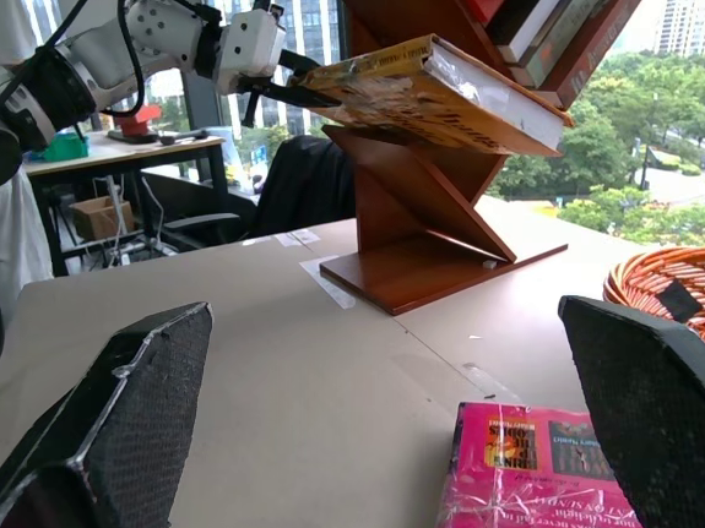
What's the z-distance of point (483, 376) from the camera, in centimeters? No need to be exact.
39 cm
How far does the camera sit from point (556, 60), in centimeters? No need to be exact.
48 cm
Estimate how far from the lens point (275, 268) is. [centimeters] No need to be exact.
64 cm
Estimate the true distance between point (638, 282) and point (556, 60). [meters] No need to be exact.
0.23 m
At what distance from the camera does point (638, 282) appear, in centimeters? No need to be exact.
41 cm
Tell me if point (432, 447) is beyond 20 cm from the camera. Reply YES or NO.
YES
